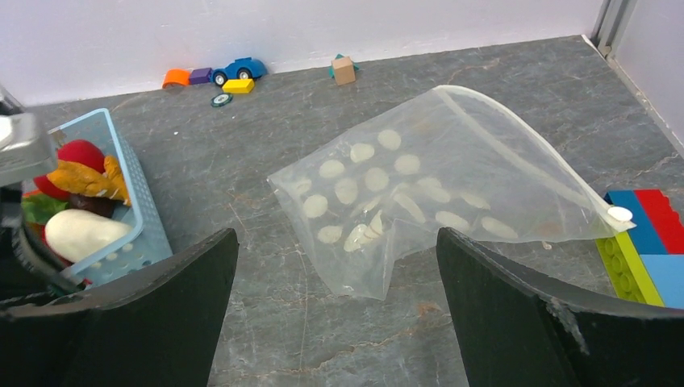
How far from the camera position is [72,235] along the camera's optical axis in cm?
35.5

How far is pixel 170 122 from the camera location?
58.7cm

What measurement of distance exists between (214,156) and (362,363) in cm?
35.0

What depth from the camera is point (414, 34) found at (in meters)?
0.575

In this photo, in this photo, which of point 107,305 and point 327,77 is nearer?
point 107,305

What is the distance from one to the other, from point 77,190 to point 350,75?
1.294 feet

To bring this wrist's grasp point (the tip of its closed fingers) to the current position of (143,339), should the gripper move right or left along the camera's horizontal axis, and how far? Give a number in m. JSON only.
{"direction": "left", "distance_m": 0.043}

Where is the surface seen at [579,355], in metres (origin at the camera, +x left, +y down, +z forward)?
(-0.043, 0.029, 0.062)

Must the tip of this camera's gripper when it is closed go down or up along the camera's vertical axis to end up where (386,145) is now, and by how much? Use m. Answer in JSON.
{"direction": "up", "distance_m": 0.077}

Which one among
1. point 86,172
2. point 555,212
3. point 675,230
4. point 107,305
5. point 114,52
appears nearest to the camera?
point 107,305

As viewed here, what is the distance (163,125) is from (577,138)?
598 millimetres

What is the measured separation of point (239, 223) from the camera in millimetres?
400

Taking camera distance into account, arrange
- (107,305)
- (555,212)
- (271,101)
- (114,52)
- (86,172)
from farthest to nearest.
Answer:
(114,52) > (271,101) > (86,172) > (555,212) > (107,305)

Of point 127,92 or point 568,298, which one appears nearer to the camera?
point 568,298

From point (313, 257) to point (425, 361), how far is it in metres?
0.141

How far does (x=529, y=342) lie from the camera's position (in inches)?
3.06

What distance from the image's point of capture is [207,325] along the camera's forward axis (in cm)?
11.6

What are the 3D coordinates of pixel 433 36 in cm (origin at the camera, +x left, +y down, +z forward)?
(-15.4, -26.1, 57.2)

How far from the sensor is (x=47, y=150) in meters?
0.210

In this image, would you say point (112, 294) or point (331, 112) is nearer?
point (112, 294)

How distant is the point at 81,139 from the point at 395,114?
40.1 centimetres

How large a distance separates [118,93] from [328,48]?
0.454 meters

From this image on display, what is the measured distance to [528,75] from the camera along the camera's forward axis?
479 mm

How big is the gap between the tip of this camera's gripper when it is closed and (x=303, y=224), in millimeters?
233

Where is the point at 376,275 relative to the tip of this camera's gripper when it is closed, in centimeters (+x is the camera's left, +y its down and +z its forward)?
(-3.5, 5.8, 17.4)

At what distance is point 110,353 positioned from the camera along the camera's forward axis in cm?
6.8

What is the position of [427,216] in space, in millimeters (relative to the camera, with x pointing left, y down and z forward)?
(-89, 22, 356)
